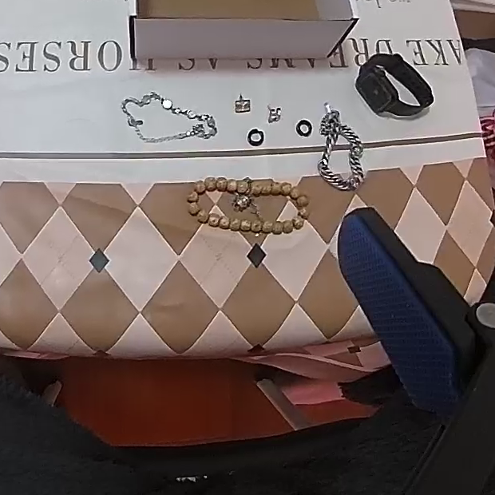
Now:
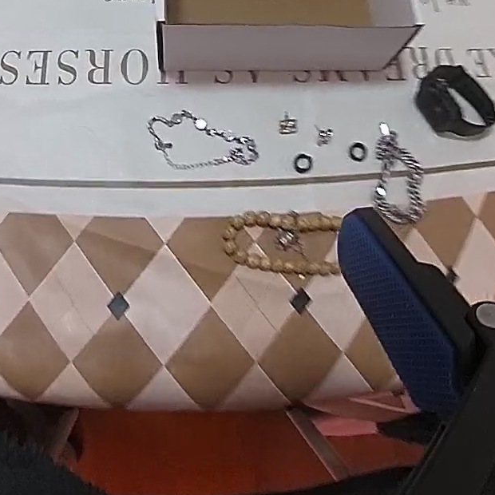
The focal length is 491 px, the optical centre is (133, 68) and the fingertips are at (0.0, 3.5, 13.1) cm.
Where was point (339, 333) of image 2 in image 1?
[292, 284]
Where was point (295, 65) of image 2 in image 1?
[249, 53]
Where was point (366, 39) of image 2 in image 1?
[311, 31]
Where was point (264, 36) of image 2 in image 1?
[223, 28]
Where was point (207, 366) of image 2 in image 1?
[177, 312]
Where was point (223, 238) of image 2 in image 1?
[188, 201]
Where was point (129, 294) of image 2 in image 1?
[108, 250]
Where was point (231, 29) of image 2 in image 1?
[194, 22]
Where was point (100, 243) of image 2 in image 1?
[83, 207]
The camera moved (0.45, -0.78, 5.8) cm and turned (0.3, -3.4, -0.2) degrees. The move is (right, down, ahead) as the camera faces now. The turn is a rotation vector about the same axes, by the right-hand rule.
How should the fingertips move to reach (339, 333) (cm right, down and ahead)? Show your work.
In image 1: (292, 284)
Lens distortion: too large to triangulate
Depth ≈ 27.4 cm
Right of the camera ≈ 13.8 cm
Down from the camera ≈ 17.8 cm
Offset = (right, down, depth) - fingertips = (13.8, 17.8, 27.4) - (0.0, 3.5, 13.1) = (13.8, 14.3, 14.3) cm
Between the fingers? no
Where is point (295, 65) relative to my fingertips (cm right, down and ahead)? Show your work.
In image 1: (249, 53)
Lens distortion: too large to triangulate
Depth ≈ 34.6 cm
Right of the camera ≈ 11.8 cm
Down from the camera ≈ -0.2 cm
Offset = (right, down, depth) - fingertips = (11.8, -0.2, 34.6) - (0.0, 3.5, 13.1) = (11.8, -3.7, 21.5) cm
Between the fingers? no
